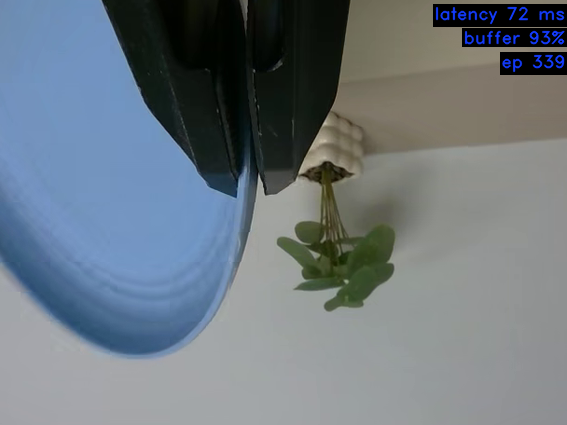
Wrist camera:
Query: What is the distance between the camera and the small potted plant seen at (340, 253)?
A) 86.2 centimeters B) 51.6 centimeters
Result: B
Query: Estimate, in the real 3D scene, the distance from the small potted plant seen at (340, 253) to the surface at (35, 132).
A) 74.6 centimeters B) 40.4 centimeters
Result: B
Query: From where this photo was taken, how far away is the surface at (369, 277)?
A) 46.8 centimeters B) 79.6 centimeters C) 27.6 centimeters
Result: A
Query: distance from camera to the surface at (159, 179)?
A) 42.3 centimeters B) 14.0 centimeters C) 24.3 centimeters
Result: B
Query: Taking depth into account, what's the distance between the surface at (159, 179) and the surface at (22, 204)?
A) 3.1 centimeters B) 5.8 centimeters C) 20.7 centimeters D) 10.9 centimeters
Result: D
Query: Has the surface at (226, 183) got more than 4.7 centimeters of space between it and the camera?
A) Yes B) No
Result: A
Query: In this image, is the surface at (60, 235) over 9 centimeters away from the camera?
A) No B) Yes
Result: B
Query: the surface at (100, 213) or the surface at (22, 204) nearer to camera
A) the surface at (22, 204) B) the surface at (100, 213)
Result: B
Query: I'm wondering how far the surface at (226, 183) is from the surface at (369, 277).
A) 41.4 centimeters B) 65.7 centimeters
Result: A
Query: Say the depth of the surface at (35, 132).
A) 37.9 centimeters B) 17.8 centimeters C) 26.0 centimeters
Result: B
